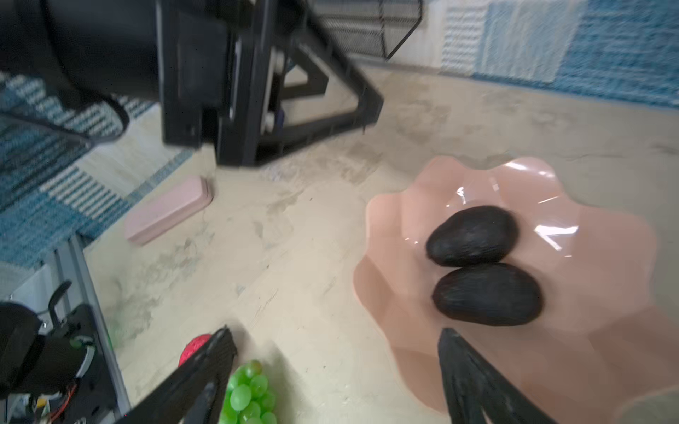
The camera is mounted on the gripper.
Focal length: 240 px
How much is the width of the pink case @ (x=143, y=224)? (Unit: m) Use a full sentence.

A gripper closing on the pink case @ (x=143, y=224) needs an opening of about 0.064 m.

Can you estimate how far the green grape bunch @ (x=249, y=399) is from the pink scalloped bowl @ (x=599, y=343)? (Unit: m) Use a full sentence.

distance from the pink scalloped bowl @ (x=599, y=343) to the green grape bunch @ (x=249, y=399) is roughly 0.303 m

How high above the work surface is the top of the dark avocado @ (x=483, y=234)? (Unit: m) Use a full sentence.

Measured up from the work surface, the highest point of the dark avocado @ (x=483, y=234) is at 0.067 m.

